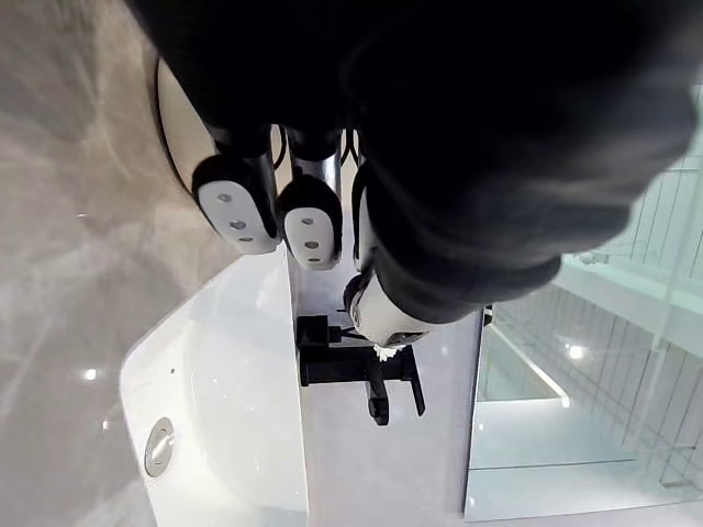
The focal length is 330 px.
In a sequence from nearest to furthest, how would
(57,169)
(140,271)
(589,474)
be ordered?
(57,169), (140,271), (589,474)

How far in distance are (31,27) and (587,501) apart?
4.422 feet

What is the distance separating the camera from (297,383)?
38.3cm

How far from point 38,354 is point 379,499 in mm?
581

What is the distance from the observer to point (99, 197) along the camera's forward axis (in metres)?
0.084

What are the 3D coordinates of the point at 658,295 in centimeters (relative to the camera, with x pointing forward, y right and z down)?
(96.6, 86.7, 6.5)

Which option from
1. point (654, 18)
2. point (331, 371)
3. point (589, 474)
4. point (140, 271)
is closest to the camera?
point (654, 18)

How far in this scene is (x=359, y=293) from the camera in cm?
10.8

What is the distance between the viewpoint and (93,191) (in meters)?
0.081

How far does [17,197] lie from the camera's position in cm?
6.4

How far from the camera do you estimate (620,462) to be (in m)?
1.101

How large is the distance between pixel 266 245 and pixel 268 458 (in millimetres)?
365

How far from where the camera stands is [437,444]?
1.754ft

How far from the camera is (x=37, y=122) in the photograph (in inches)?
3.49

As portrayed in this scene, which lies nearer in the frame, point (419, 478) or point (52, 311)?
point (52, 311)

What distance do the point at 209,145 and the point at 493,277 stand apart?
0.599ft

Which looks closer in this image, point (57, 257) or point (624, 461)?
point (57, 257)

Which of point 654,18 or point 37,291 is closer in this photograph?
point 654,18

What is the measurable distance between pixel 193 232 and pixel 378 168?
15.8 cm

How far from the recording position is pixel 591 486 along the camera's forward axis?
100.8 centimetres

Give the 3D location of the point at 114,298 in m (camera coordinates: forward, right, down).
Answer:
(0.148, -0.110, 0.011)

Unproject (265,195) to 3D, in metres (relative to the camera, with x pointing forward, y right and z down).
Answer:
(0.100, -0.029, -0.023)

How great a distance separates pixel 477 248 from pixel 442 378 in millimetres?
484
